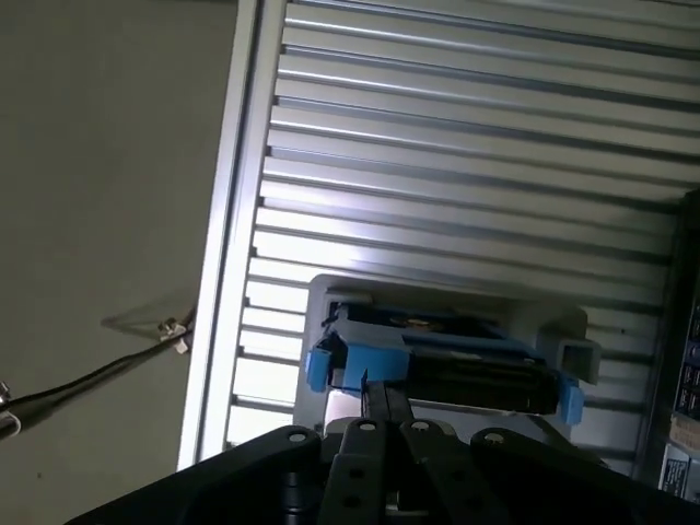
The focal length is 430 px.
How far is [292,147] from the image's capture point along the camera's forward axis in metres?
0.336

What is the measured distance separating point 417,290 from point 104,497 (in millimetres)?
1264

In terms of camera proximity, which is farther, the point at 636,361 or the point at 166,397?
the point at 166,397

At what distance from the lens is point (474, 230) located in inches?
13.16

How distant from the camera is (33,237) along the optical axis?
1140mm

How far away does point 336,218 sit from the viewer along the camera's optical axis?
0.336 metres

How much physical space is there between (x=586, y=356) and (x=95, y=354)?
121.2 cm

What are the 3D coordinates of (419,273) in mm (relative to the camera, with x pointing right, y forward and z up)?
(53, 336, -7)

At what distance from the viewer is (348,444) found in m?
0.100

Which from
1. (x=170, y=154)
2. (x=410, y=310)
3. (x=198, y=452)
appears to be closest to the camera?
(x=410, y=310)

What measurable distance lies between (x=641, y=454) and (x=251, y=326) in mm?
324

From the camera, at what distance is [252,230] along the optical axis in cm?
33.9

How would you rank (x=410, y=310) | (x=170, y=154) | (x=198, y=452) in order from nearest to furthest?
(x=410, y=310) → (x=198, y=452) → (x=170, y=154)

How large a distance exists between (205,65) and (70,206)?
0.520 metres

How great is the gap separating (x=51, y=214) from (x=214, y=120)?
1.672 ft

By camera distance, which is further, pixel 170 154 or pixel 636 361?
pixel 170 154

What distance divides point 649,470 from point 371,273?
10.29 inches

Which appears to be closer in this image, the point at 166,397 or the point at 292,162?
the point at 292,162

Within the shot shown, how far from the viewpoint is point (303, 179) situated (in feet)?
1.108

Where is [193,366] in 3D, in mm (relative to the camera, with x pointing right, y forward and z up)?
(-127, 340, -81)

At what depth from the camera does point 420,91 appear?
1.088ft

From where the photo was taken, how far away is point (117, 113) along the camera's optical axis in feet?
3.701

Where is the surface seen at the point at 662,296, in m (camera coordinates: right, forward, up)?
(0.244, 0.333, -0.025)
